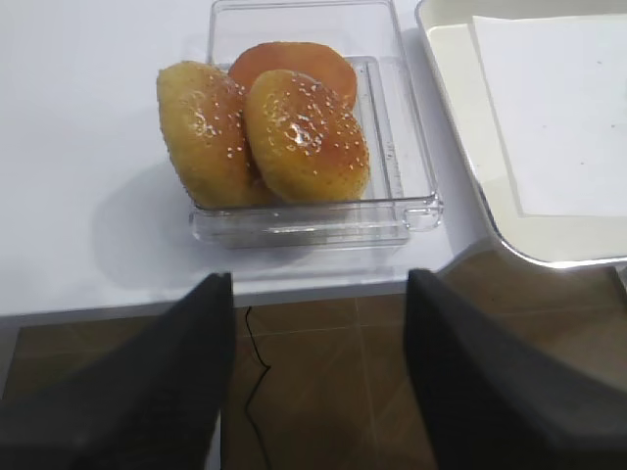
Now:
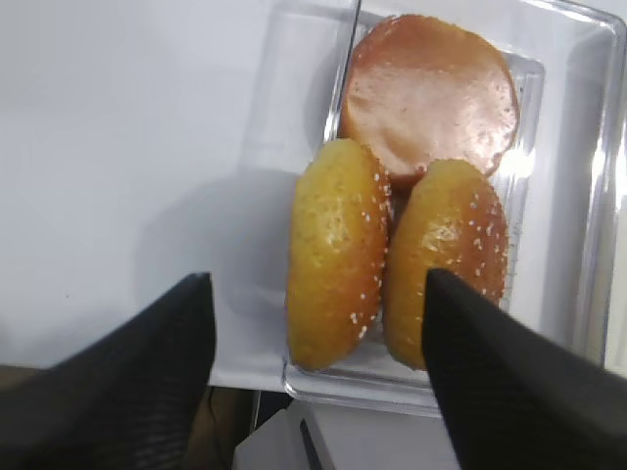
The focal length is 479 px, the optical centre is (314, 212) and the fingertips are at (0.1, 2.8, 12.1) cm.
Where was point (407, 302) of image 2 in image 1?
[263, 142]
